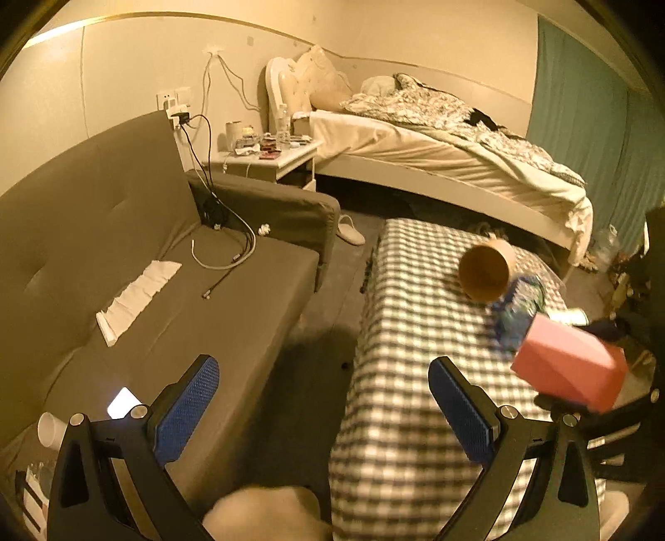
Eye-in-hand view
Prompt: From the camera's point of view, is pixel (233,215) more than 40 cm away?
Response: Yes.

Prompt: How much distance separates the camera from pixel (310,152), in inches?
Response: Its depth is about 44.1 in.

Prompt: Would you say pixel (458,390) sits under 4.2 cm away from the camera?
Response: No.

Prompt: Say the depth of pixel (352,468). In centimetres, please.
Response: The depth is 18.5 cm.

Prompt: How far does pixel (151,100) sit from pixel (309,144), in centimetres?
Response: Roughly 76.3 cm.

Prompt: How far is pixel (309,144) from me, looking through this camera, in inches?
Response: It's about 43.4 in away.

